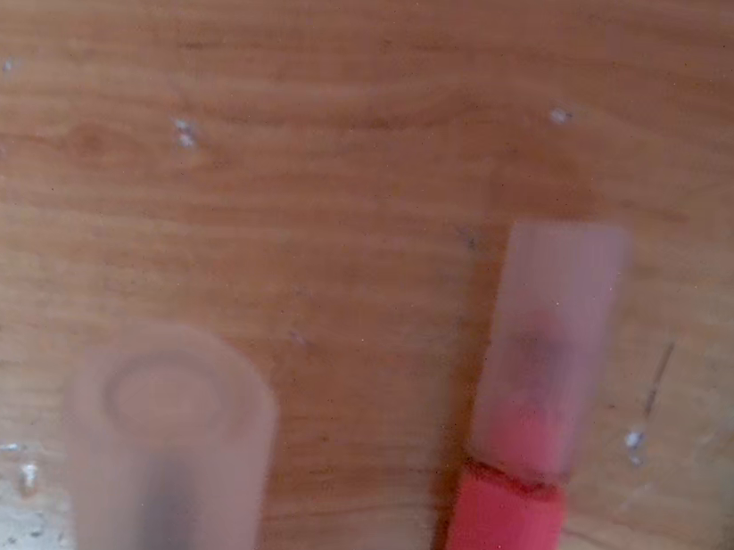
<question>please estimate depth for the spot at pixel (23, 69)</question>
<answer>3.6 inches</answer>
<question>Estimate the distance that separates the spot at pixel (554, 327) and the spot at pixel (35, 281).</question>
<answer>3.3 inches</answer>
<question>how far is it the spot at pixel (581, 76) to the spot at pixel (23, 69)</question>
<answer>3.4 inches</answer>
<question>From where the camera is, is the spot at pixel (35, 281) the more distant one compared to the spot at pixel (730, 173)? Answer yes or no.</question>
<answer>no</answer>
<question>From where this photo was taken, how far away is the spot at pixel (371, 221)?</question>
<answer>4.2 inches</answer>
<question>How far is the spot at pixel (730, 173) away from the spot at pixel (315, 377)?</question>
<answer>2.7 inches</answer>
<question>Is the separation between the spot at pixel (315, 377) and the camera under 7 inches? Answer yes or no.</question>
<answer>yes</answer>
